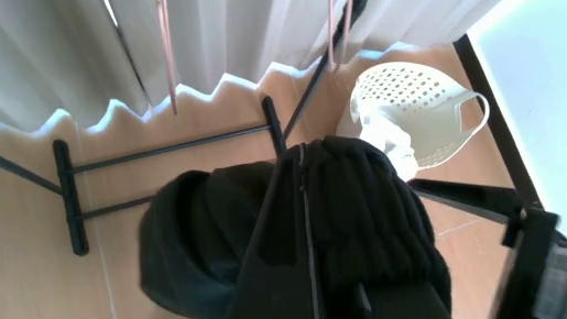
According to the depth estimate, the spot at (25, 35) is 0.84 m from the camera.
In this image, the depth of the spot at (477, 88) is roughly 1.65 m.
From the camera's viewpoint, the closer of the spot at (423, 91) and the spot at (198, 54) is the spot at (198, 54).
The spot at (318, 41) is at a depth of 1.33 m.
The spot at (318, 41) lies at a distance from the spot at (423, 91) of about 0.44 m.
